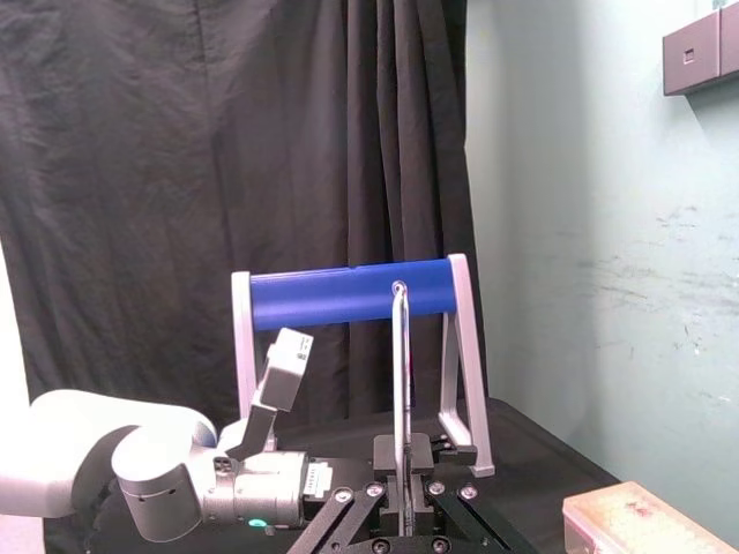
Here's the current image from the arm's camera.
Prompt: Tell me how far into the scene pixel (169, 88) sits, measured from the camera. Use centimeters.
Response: ~121.5 centimetres

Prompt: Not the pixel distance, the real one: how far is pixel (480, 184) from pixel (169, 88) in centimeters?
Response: ~90.8 centimetres

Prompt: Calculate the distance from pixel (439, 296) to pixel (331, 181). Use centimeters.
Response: ~66.1 centimetres

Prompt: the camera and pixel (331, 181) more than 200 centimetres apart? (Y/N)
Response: N

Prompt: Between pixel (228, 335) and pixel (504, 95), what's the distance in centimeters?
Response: ~98.5 centimetres

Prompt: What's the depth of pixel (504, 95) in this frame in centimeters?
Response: ~117.0 centimetres

